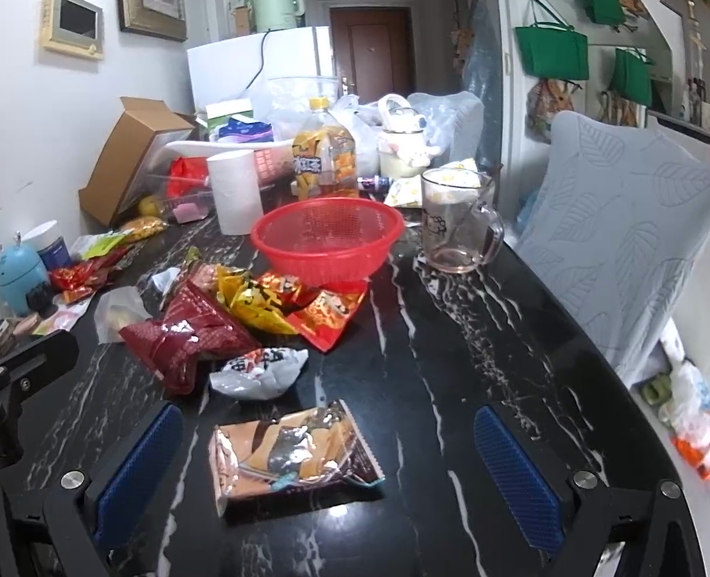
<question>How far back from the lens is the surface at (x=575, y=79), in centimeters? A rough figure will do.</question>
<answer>150 cm or so.</answer>
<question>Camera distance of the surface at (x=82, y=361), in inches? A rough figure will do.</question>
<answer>About 12 in from the camera.</answer>
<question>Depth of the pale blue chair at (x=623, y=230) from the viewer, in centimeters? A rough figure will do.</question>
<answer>Maybe 47 cm.</answer>
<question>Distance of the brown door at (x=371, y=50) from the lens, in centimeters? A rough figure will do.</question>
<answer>Approximately 332 cm.</answer>
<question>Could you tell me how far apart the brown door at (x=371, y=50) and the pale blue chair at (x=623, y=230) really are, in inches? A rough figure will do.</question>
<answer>Somewhere around 152 in.</answer>
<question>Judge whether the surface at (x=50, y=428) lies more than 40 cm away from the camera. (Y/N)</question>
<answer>N</answer>
